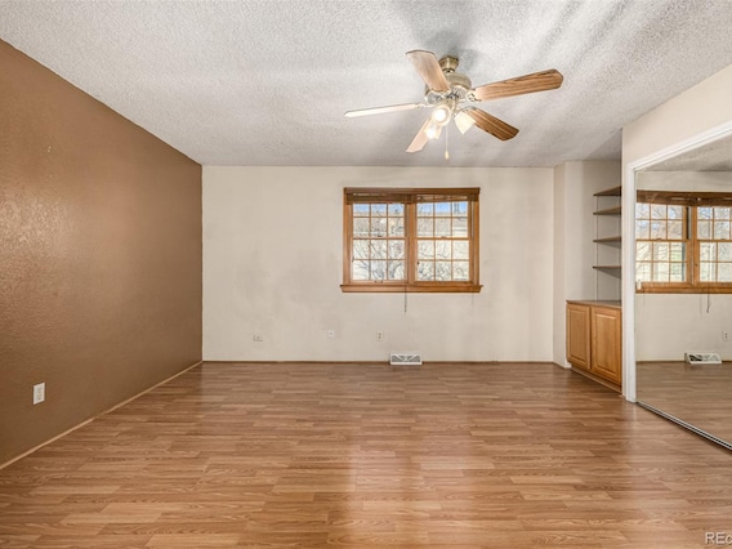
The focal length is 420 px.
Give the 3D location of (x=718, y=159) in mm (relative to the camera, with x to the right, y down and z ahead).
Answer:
(2509, -820, 2912)

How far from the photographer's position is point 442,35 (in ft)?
7.97

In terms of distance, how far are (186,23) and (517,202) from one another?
446 cm

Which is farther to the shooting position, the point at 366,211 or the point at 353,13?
the point at 366,211

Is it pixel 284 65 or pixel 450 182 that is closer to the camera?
pixel 284 65

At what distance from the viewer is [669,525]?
6.51ft

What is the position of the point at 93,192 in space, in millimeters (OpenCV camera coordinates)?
(-2233, -671, 3487)

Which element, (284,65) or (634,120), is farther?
(634,120)

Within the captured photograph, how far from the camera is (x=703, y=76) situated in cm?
296

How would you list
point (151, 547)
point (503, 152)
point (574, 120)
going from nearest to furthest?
point (151, 547) → point (574, 120) → point (503, 152)

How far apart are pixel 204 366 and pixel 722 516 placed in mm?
5146

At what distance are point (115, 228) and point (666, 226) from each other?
188 inches

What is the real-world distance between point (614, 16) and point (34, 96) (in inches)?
143

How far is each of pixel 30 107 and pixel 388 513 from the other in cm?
337

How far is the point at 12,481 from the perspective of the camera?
8.08 ft

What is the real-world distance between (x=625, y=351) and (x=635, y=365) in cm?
15

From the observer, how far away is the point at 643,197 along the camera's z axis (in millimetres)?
3736

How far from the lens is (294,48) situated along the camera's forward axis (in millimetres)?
2622

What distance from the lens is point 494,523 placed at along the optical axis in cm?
201

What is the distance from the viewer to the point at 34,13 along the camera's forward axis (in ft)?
7.61

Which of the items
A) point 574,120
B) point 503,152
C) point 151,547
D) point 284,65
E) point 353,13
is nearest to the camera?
point 151,547

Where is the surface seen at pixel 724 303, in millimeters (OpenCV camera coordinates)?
(2540, 205, 2894)

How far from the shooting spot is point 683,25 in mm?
2317
